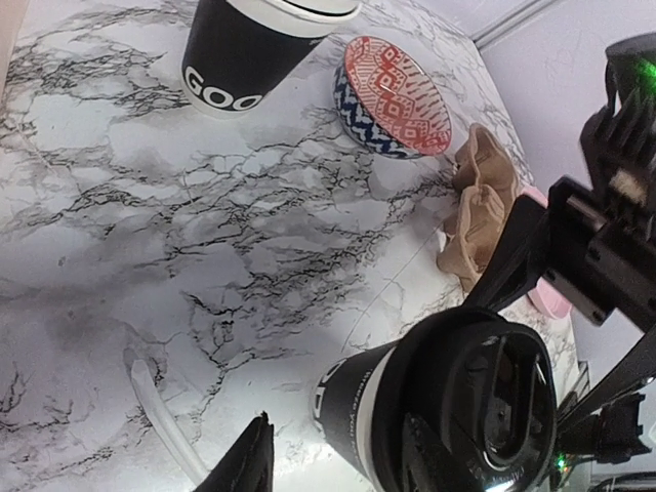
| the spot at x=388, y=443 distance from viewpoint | 9.8 cm |
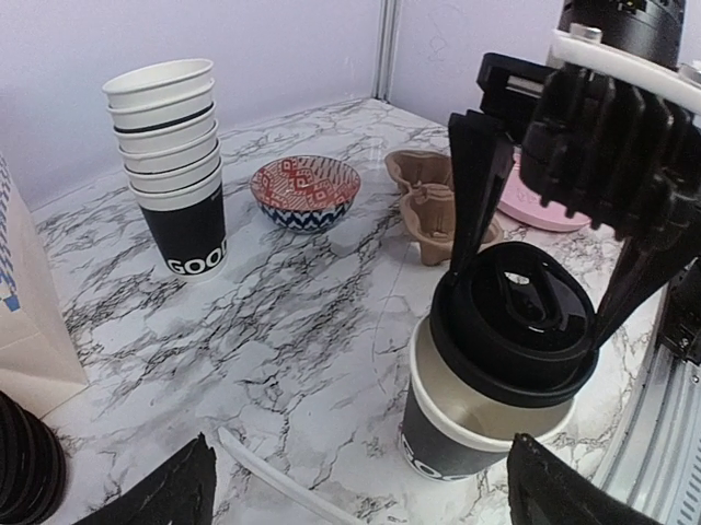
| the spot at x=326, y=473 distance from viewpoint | 22.2 cm |
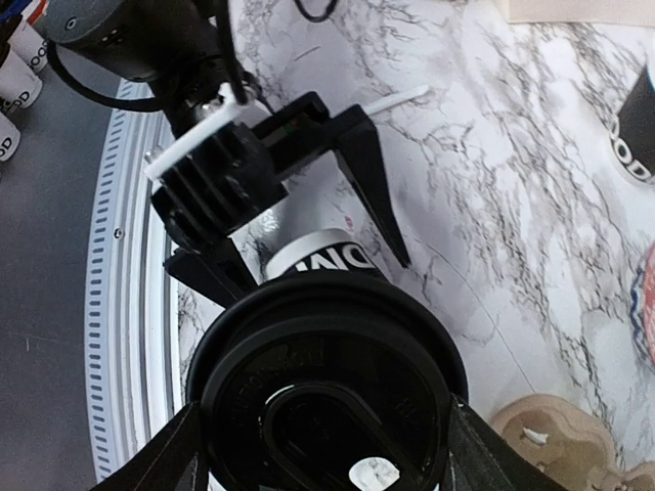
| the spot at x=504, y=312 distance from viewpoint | 21.4 cm |
